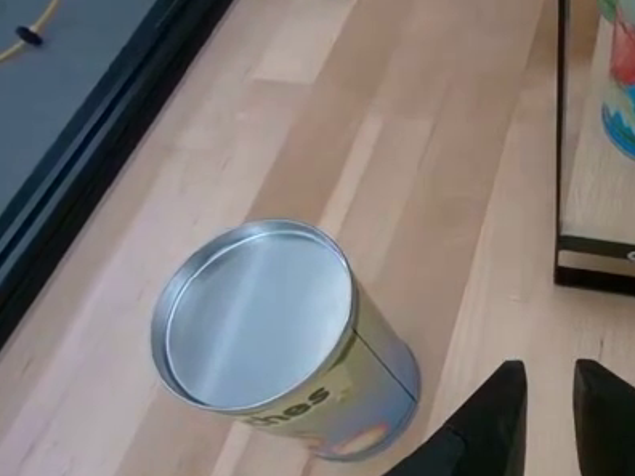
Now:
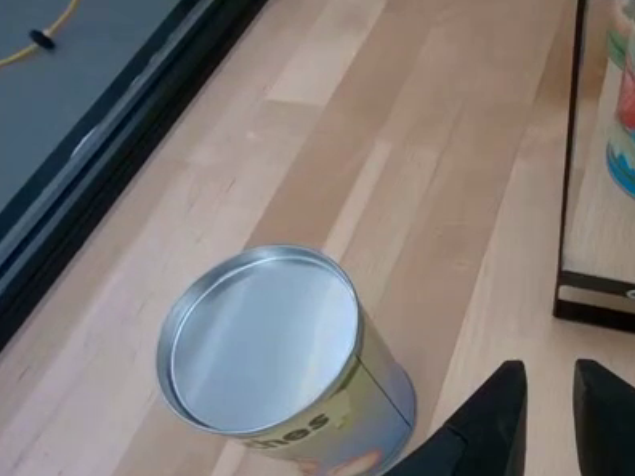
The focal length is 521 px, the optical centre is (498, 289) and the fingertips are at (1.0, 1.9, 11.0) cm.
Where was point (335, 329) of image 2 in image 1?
[330, 302]
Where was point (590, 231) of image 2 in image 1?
[588, 194]
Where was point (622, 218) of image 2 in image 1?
[620, 179]
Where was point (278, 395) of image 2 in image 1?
[275, 369]
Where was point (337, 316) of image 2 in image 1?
[331, 289]
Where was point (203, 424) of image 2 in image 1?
[201, 403]
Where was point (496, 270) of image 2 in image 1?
[494, 238]
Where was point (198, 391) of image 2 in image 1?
[195, 370]
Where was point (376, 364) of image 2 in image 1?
[374, 337]
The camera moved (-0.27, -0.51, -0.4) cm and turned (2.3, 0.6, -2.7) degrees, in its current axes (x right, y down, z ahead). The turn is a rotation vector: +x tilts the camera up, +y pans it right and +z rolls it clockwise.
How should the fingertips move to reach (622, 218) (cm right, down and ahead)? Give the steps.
Same point in image 1: (620, 179)
Lens distortion: small, but the parallax is too slight for a reliable depth
Depth by eye ≈ 24.7 cm
Right of the camera = (x - centre x) * depth / focal length = (622 - 498) * 24.7 / 521 = 5.9 cm
Down from the camera = (y - centre y) * depth / focal length = (218 - 289) * 24.7 / 521 = -3.4 cm
From the fingertips = (right, down, depth) - fingertips = (5.9, -3.4, 24.7) - (1.0, 1.9, 11.0) = (4.9, -5.3, 13.7) cm
Would the fingertips close on that exact spot? no
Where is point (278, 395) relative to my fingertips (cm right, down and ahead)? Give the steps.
Same point in image 1: (275, 369)
Lens distortion: small
Corrected for the turn = (275, 369) rotated by (-2.3, -0.6, 2.7) degrees = (263, 380)
Shift in x = 263 - 278 = -15 px
Pixels from centre = 263 - 498 = -235 px
Depth = (focal length * move right - pixels from centre * move ahead) / shift = (521 * (-0.27) - (-235) * (-0.4)) / (-15) = (-140.67 - 94) / (-15) = -234.67 / (-15) = 15.6 cm
Right of the camera = (x - centre x) * depth / focal length = (278 - 498) * 15.6 / 521 = -6.6 cm
Down from the camera = (y - centre y) * depth / focal length = (395 - 289) * 15.6 / 521 = 3.2 cm
From the fingertips = (right, down, depth) - fingertips = (-6.6, 3.2, 15.6) - (1.0, 1.9, 11.0) = (-7.6, 1.3, 4.6) cm
Would the fingertips close on that exact spot? no
